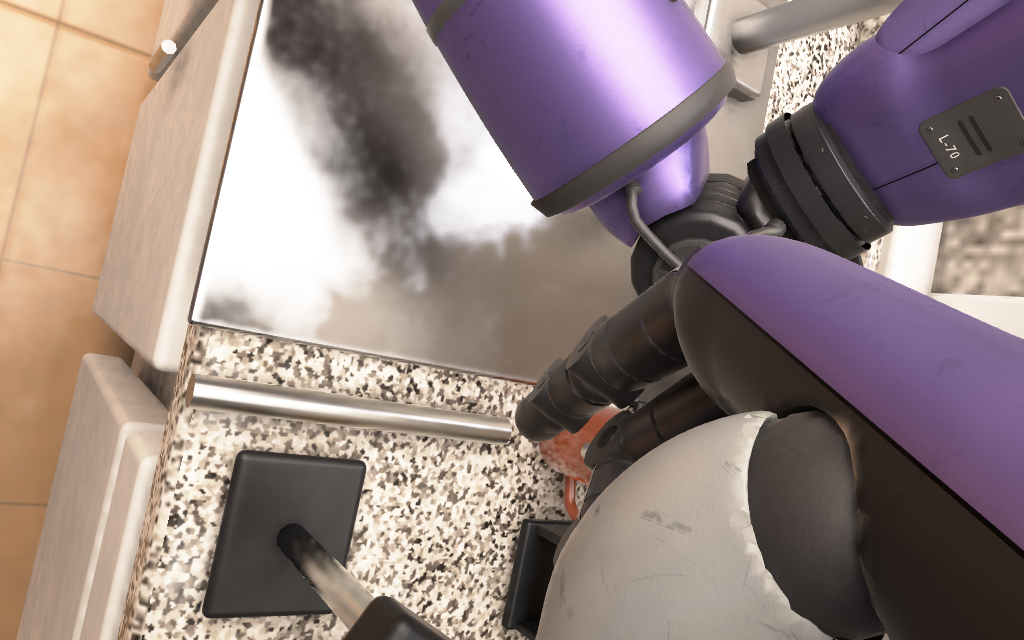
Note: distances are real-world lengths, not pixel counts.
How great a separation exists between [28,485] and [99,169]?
0.550 meters

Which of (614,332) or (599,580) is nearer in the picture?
(599,580)

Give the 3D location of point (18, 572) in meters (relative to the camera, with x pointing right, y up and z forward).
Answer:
(-0.835, -0.427, 1.218)

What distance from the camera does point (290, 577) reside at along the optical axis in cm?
53.0

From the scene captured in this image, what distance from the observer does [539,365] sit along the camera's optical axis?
2.146 ft

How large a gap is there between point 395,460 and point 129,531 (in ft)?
0.686

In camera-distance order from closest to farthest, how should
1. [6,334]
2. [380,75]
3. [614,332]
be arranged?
1. [614,332]
2. [380,75]
3. [6,334]

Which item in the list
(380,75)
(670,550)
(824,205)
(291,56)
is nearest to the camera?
(670,550)

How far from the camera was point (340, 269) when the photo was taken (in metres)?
0.543

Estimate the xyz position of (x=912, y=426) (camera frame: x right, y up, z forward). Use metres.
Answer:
(0.059, -0.016, 0.106)

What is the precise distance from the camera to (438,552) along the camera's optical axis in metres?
0.617

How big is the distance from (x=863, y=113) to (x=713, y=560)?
316mm

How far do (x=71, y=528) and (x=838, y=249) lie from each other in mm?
860

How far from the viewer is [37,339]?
47.58 inches

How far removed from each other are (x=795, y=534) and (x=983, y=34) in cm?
30.5

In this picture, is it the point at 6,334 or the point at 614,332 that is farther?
the point at 6,334

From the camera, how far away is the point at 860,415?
0.117 m

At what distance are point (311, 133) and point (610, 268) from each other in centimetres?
30.6

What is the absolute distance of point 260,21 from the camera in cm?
49.9

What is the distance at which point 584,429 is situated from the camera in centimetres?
61.5

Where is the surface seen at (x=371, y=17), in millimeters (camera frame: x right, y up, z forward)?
(-106, 228, 542)

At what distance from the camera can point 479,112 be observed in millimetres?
425

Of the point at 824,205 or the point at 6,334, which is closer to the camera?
the point at 824,205
